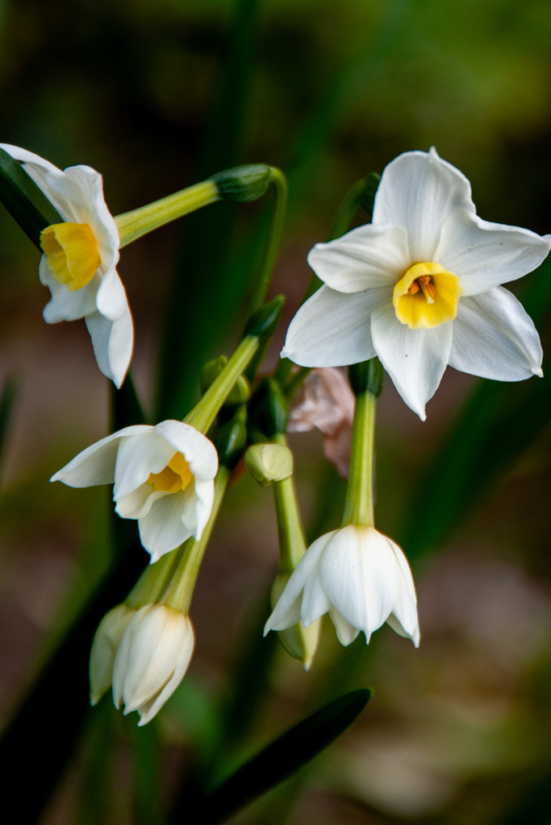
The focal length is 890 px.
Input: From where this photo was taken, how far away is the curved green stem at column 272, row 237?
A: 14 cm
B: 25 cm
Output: A: 14 cm
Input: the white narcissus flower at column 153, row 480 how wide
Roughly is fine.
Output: 2 cm.
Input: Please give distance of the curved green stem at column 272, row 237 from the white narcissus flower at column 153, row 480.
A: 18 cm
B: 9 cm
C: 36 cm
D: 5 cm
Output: D: 5 cm
